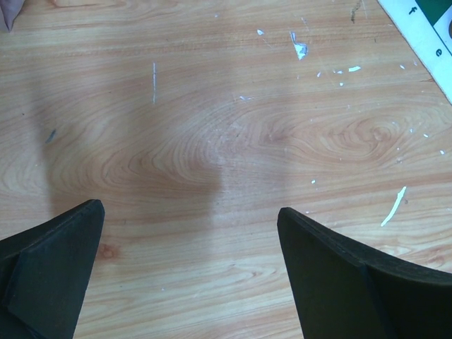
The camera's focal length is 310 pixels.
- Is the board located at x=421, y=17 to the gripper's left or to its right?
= right
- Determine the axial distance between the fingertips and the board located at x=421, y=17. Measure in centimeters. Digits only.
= 13.3
